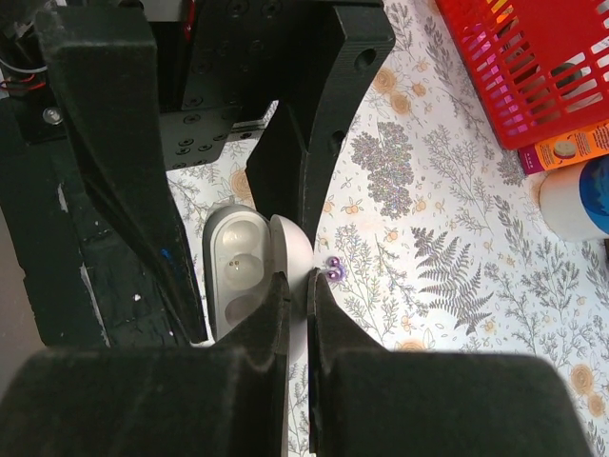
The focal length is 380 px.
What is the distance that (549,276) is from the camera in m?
0.53

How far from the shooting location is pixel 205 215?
16.62 inches

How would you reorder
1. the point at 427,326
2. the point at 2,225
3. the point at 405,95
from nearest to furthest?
the point at 2,225 < the point at 427,326 < the point at 405,95

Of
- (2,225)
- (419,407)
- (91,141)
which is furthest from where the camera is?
(2,225)

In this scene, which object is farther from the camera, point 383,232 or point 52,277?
point 383,232

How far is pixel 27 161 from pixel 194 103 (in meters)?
0.36

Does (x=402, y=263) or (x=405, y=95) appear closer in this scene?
(x=402, y=263)

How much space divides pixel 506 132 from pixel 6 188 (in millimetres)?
610

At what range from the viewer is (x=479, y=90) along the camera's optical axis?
1.750 ft

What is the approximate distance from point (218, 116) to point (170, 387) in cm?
12.8

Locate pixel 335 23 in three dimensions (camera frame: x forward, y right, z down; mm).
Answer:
(109, 9, -62)

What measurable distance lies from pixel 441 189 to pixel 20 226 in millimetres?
492

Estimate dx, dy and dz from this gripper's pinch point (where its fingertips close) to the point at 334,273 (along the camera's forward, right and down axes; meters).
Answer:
(0.285, 0.036, 0.028)

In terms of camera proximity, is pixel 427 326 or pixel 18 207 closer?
pixel 18 207

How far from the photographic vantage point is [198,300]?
0.14 meters

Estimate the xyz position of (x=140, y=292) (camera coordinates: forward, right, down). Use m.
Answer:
(0.396, -0.175, 0.064)

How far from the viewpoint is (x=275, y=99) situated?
148 millimetres

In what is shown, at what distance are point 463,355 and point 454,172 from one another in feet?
1.72

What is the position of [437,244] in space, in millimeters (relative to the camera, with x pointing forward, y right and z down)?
(489, 173, 15)

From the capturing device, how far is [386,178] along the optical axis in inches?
19.10

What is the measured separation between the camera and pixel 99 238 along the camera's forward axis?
1.291 feet

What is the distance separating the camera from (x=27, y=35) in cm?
33.9

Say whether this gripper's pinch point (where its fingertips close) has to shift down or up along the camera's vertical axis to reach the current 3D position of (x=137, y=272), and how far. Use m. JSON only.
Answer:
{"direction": "down", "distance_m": 0.024}

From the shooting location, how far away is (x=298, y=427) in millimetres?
413

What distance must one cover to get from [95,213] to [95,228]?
0.02 metres

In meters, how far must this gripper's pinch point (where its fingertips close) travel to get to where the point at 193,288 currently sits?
0.04

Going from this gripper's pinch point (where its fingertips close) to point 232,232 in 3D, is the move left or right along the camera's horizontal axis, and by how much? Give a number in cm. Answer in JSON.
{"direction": "left", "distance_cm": 2.6}
